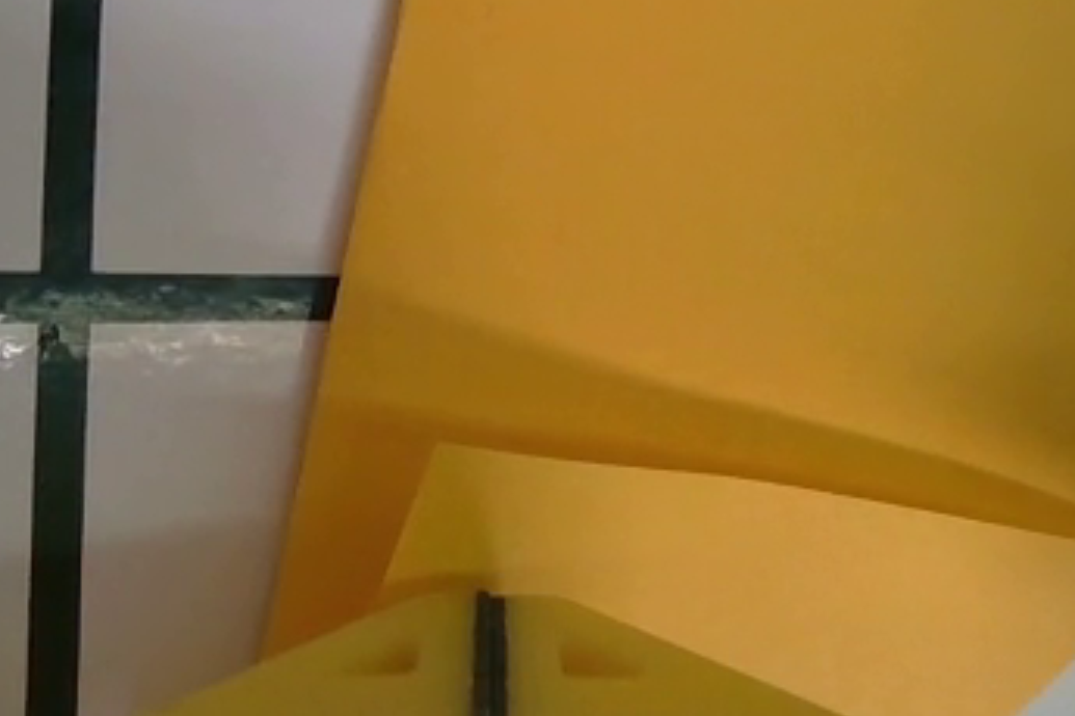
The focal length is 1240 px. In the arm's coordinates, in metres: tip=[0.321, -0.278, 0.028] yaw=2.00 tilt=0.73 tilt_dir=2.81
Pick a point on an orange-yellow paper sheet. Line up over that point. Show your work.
Orange-yellow paper sheet: at (761, 337)
Going straight down, the gripper lands at: (393, 604)
Offset right in the picture: about 0.042 m
Offset up in the picture: about 0.022 m
Picture right, in the arm's axes = (cos(yaw), sin(yaw)) = (cos(2.00), sin(2.00)) = (-0.416, 0.909)
Picture up, in the arm's axes = (-sin(yaw), cos(yaw)) = (-0.909, -0.416)
Move = offset right * picture right + offset up * picture up = 0.042 * (-0.416, 0.909) + 0.022 * (-0.909, -0.416) = (-0.037, 0.029) m
Target = tip + move = (0.321, -0.278) + (-0.037, 0.029) = (0.284, -0.249) m
Distance to move = sqrt((-0.037)^2 + 0.029^2) = 0.047 m
Lined up before the move (within 0.02 m)? 0.047 >= 0.02, so no
